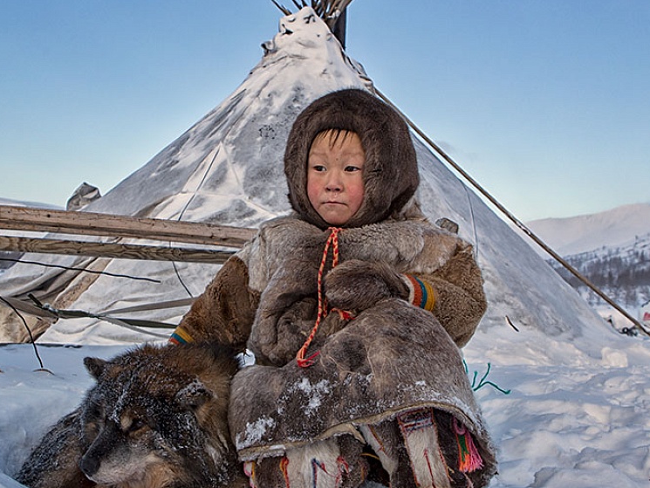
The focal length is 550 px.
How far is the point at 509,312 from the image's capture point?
6.08 meters

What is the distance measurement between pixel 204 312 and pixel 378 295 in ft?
2.59

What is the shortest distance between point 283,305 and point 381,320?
406 millimetres

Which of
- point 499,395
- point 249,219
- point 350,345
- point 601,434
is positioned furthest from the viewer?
point 249,219

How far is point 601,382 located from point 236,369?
123 inches

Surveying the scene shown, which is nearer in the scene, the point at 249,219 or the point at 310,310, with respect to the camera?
the point at 310,310

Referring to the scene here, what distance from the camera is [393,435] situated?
1420 millimetres

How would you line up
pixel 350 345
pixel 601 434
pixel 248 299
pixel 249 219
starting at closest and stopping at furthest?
pixel 350 345 → pixel 248 299 → pixel 601 434 → pixel 249 219

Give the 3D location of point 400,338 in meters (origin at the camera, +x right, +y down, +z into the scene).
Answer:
(0.19, 0.24, 1.42)

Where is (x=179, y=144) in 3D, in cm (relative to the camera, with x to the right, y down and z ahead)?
(-208, -142, 767)

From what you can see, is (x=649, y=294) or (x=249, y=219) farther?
(x=649, y=294)

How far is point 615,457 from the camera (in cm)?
222

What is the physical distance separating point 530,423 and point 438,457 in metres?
1.71

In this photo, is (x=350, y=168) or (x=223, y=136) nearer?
(x=350, y=168)

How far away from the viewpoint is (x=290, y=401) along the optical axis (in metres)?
1.40

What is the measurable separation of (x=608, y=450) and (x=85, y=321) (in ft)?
15.8

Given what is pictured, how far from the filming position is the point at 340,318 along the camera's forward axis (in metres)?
1.64

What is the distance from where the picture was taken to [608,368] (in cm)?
460

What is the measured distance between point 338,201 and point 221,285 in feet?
1.84

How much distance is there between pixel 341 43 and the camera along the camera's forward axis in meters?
9.14

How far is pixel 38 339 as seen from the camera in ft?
18.2

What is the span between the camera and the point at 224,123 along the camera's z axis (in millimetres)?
7410

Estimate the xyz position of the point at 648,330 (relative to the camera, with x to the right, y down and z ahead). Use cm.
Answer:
(488, 131, 866)
